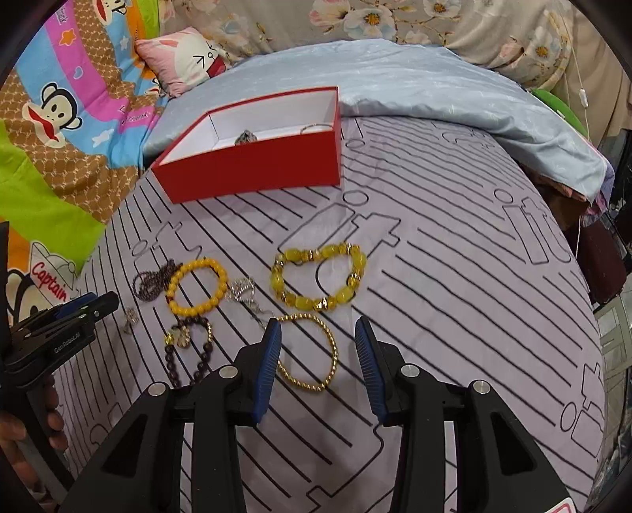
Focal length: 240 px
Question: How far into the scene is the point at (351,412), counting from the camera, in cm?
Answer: 13.5 cm

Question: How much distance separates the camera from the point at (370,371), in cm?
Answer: 8.7 cm

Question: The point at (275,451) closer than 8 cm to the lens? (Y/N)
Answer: N

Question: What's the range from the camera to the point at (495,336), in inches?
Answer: 5.6 in

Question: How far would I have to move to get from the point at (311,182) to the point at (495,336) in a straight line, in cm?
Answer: 22.8 cm

